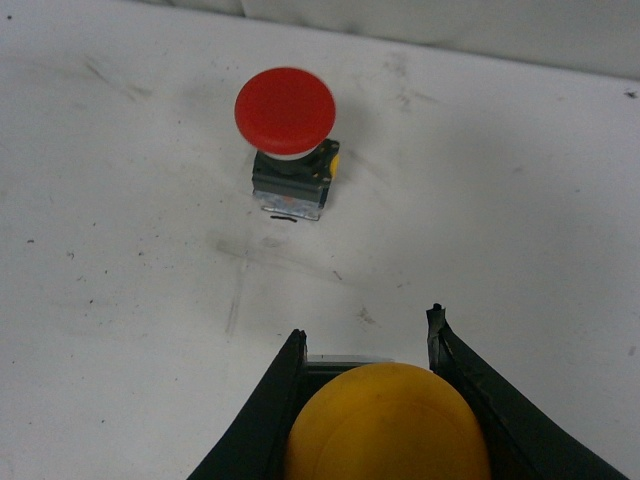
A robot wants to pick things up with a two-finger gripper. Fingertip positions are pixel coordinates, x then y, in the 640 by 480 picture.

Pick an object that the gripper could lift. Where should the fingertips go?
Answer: [[223, 147], [356, 148]]

